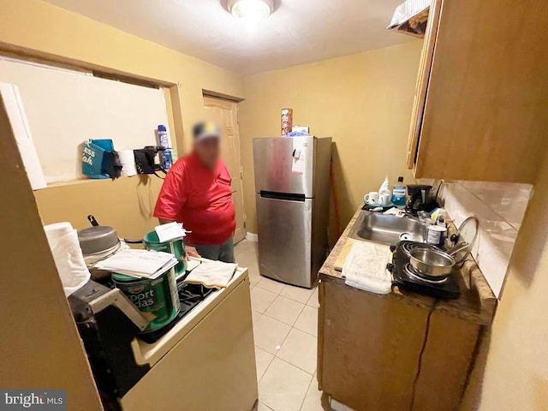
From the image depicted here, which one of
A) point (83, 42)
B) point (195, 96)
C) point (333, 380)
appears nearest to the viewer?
point (333, 380)

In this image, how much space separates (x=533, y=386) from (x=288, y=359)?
1.22 m

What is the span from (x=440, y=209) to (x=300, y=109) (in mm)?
1622

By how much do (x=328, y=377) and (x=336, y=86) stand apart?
91.0 inches

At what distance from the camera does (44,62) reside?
129 centimetres

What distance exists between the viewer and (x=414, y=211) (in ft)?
5.52

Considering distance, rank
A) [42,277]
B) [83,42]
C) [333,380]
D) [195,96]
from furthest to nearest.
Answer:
[195,96], [83,42], [333,380], [42,277]

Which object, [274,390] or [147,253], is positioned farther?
[274,390]

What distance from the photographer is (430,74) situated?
2.00 ft

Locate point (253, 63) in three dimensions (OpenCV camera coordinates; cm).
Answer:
(-21, -140, 220)

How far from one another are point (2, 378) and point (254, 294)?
1.91m

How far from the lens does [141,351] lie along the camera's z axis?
596 mm

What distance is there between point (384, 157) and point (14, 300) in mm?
2388

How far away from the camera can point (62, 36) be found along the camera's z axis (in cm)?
124

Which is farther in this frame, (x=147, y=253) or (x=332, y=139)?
(x=332, y=139)

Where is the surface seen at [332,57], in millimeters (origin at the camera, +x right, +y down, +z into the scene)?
(555, -1397, 2107)

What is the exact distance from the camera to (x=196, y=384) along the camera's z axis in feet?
2.48

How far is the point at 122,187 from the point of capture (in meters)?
1.67

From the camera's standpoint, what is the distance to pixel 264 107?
2.59 metres

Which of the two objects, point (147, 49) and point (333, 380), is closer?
point (333, 380)

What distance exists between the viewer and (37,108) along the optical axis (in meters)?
1.27

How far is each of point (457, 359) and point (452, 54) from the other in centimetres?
100

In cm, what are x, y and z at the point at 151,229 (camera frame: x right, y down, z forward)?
(-107, 20, 194)
